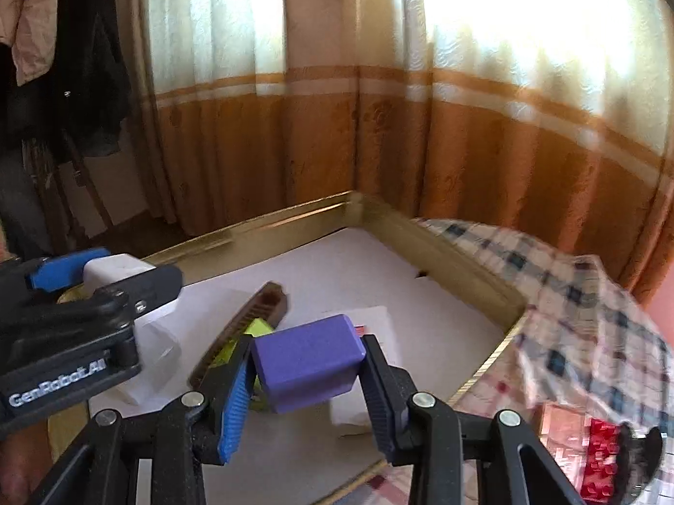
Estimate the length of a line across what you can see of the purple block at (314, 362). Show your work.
Physical span ≈ 3.7 cm
Opposite edges: (259, 378), (364, 348)
Apparent span = √((364 - 259)² + (378 - 348)²) = 109 px
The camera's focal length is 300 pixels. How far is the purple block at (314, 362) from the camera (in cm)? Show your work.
Depth = focal length × physical span / apparent span = 300 × 3.7 / 109 = 10.2 cm
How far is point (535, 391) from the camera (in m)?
0.15
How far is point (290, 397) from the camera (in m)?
0.10
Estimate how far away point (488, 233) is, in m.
0.31
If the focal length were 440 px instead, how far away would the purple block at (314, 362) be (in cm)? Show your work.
Depth = focal length × physical span / apparent span = 440 × 3.7 / 109 = 14.9 cm
